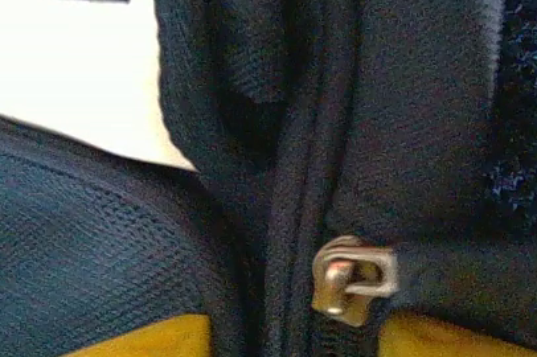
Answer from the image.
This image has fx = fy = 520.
Prompt: Where does the slider at (353,282) sit laterally compared with the fingertips?
Response: right: 0.9 cm

Prompt: In the gripper's own coordinates, how far up or down is the slider at (353,282) from its approach axis?
Response: up: 1.9 cm

